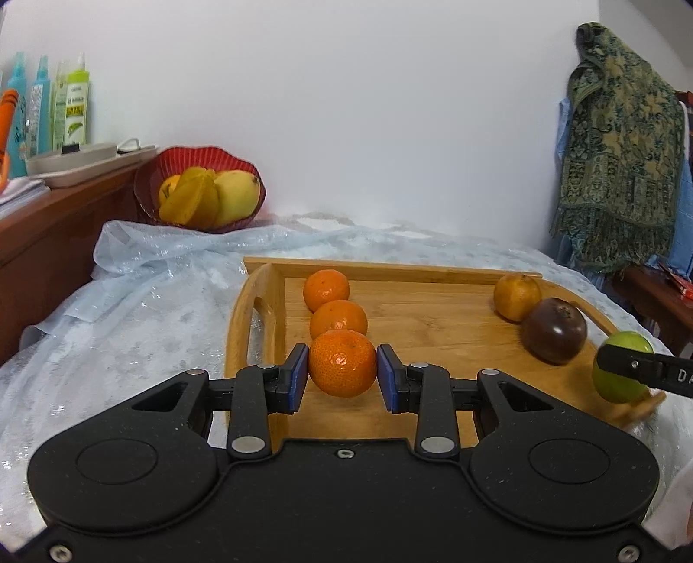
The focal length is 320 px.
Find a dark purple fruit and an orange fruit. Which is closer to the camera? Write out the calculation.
Dark purple fruit: at (554, 331), depth ≈ 23.6 cm
Orange fruit: at (340, 356), depth ≈ 13.9 cm
Comparison: 13.9 < 23.6
Closer to the camera: orange fruit
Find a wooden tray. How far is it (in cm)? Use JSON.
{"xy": [436, 315], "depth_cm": 30.2}
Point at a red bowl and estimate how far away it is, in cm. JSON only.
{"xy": [174, 159], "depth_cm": 48.8}
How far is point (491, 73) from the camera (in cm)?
55.7
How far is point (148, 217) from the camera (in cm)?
39.6
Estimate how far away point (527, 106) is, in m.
0.594
